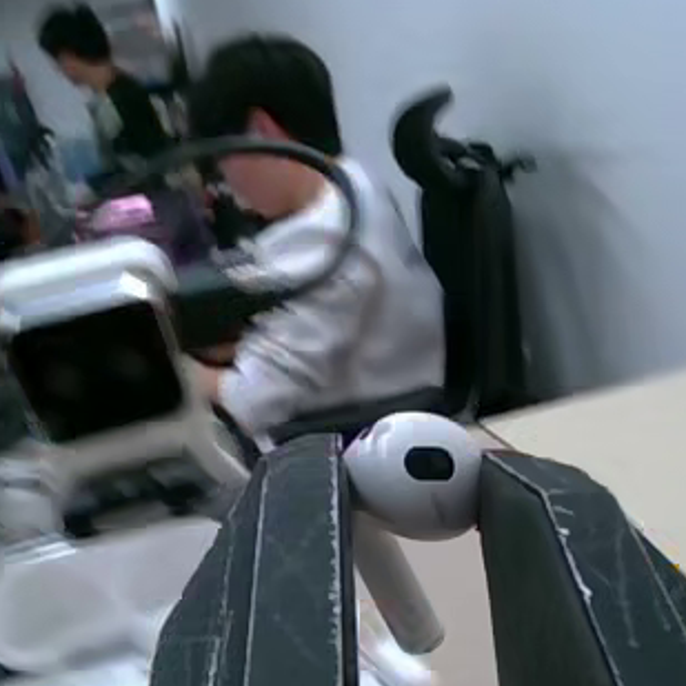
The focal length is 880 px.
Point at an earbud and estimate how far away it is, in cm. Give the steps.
Position in the image: (416, 465)
Edge pixels: (412, 414), (412, 538)
Span in pixels = 538 - 414 = 124 px
Actual span ~ 1.4 cm
Distance from the camera = focal length * actual span / span in pixels = 880 * 1.4 / 124 = 9.9 cm
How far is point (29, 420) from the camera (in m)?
0.224
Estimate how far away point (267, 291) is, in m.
0.244
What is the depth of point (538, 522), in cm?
7.7
